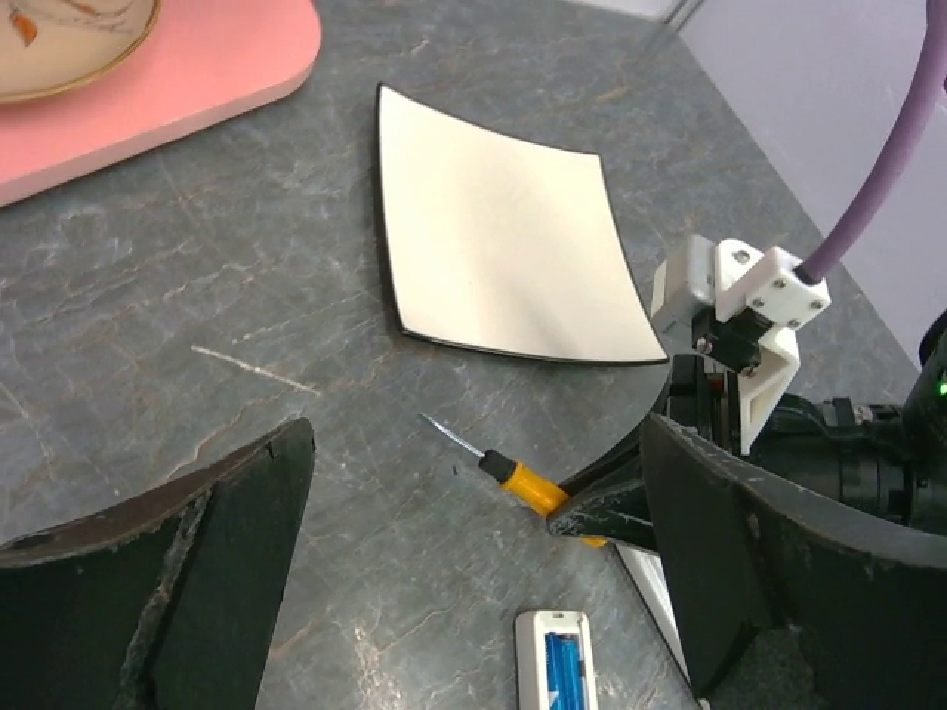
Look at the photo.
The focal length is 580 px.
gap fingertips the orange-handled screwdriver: 18.1 cm.
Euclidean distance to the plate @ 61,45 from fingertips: 30.9 cm.
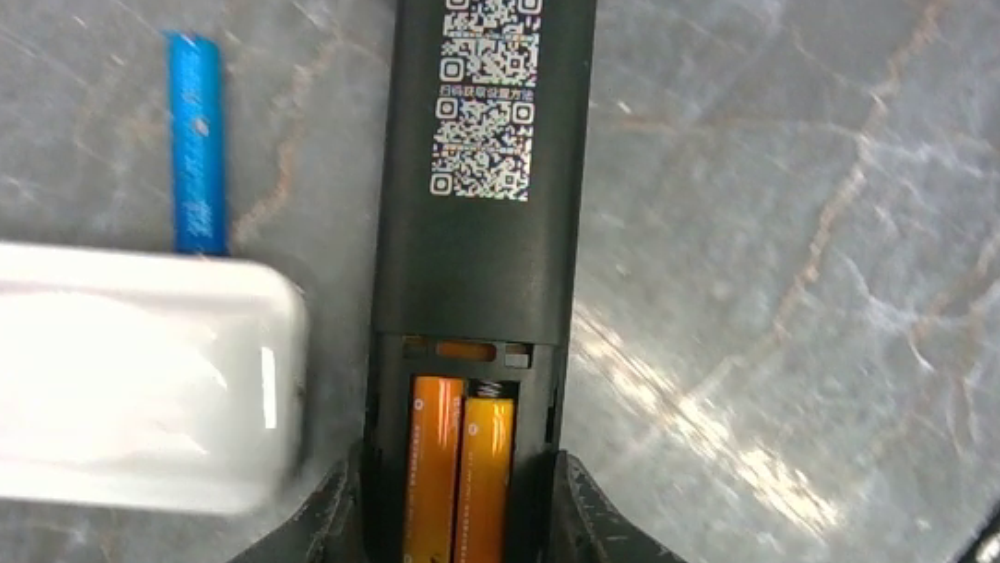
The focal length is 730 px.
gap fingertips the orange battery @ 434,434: 1.7 cm.
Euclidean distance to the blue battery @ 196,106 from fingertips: 9.1 cm.
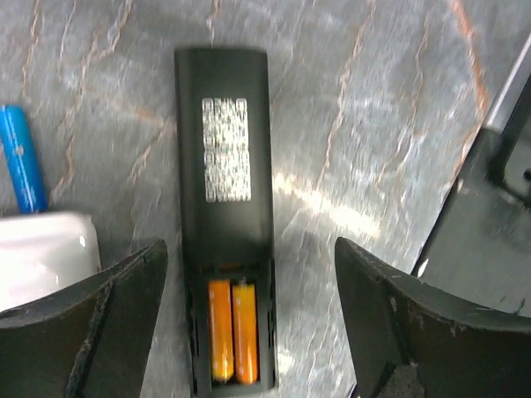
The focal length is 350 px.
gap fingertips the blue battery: 10.1 cm.
